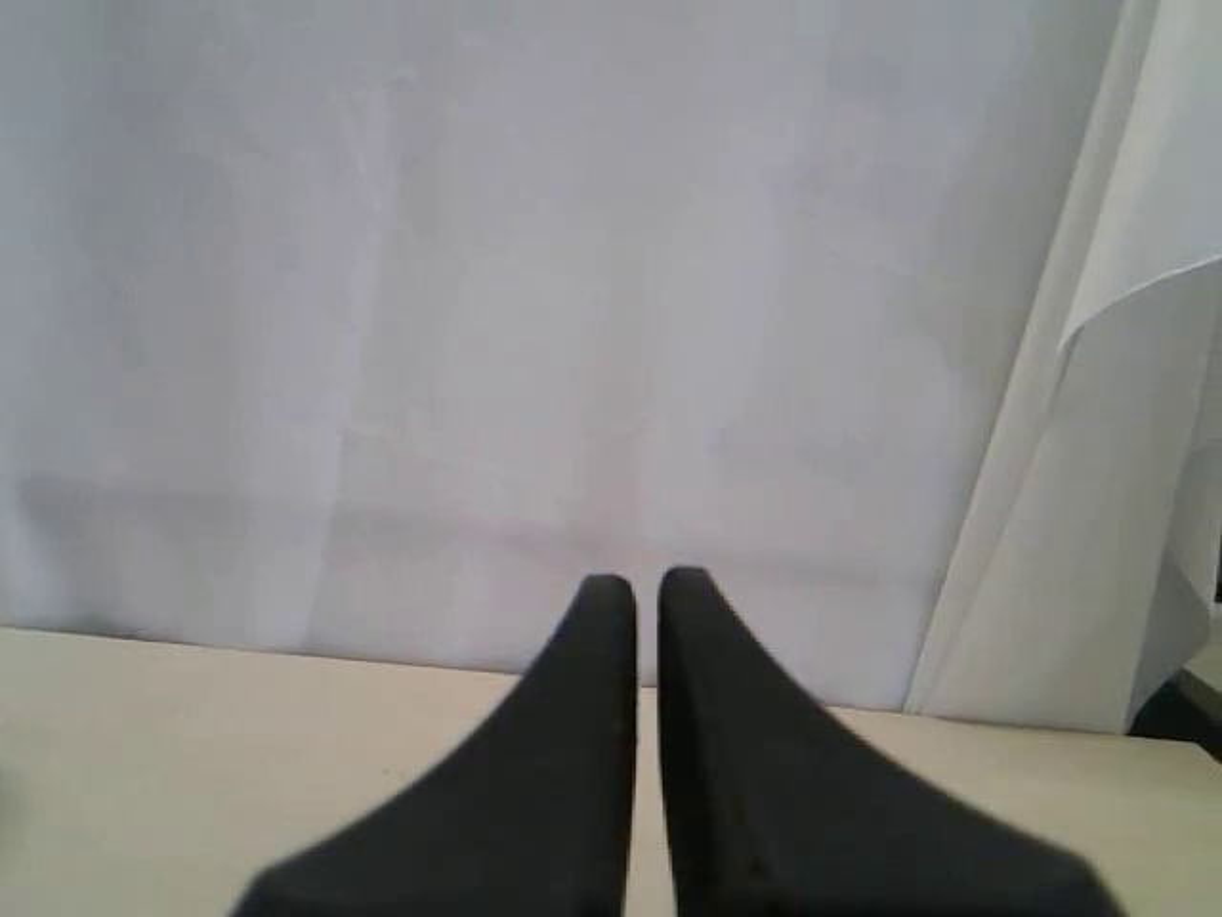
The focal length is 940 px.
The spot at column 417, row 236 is 326 millimetres above the table.
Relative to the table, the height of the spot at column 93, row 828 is 0 millimetres.
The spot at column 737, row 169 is 401 millimetres above the table.
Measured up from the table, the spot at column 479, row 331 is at 265 millimetres.
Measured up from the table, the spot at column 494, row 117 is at 412 millimetres.
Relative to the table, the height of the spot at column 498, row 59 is 448 millimetres.
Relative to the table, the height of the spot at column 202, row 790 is 0 millimetres.
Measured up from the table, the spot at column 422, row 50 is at 447 millimetres.
